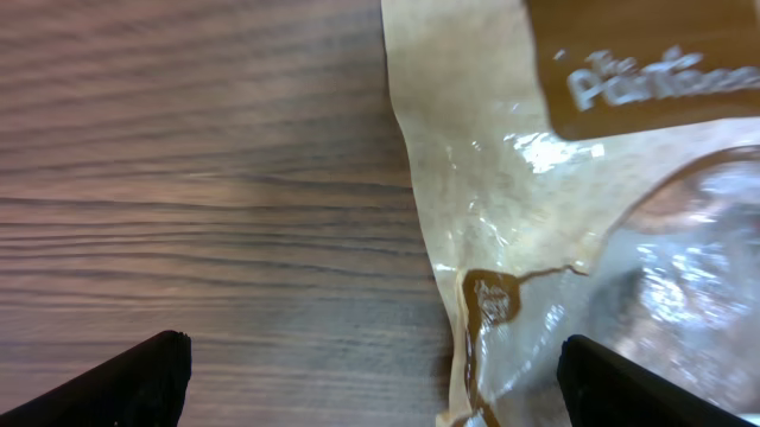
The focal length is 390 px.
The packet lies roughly 89 millimetres from the fingertips.
